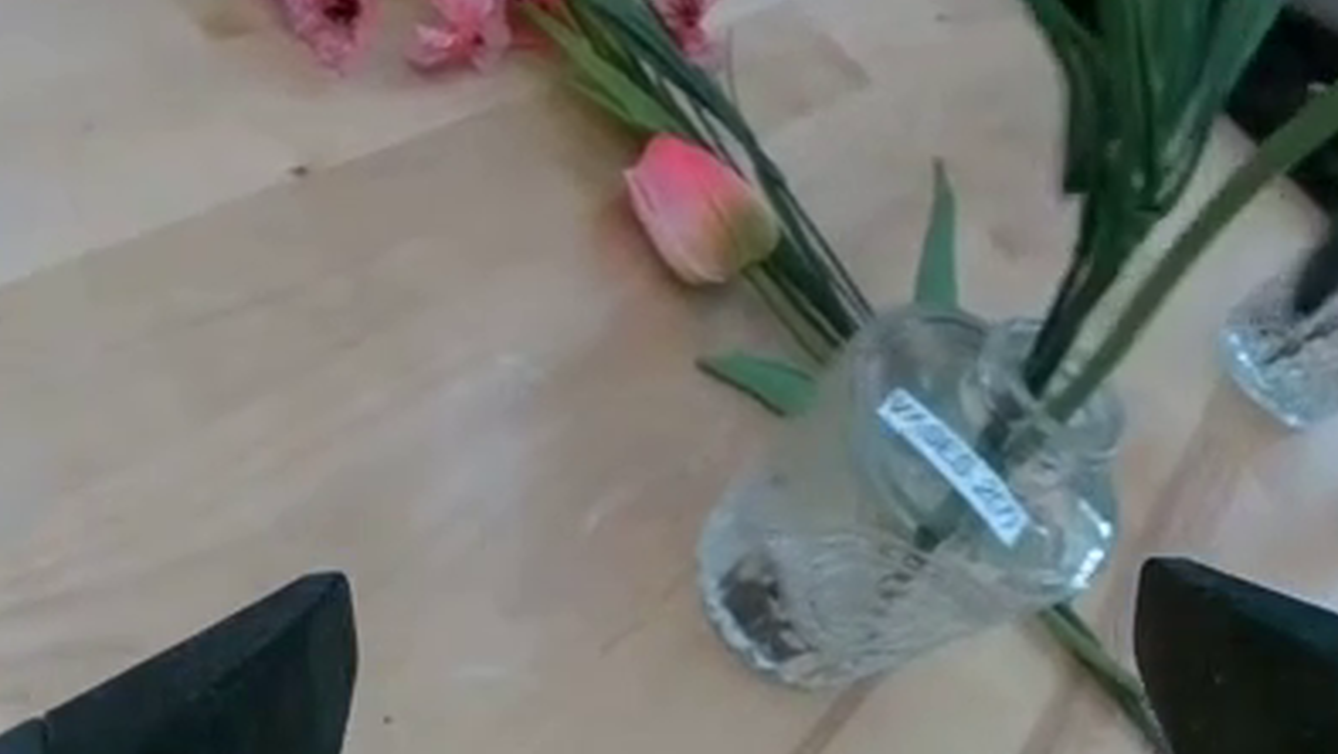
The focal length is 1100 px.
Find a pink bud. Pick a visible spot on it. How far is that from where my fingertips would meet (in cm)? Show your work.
Where the fingertips would meet: pixel (738, 602), depth ≈ 11.0 cm
Pink bud: pixel (697, 202), depth ≈ 31.3 cm
Forward = object depth − fingertip depth = 31.3 − 11.0 = 20.3 cm
Right of the fingertips ≈ 0.7 cm
Down from the fingertips ≈ -7.8 cm
Straight-line distance = √(forward² + right² + down²) = √(20.3² + 0.7² + (-7.8)²) = 21.8 cm
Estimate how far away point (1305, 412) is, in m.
0.46
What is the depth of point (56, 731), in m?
0.07
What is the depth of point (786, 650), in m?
0.26
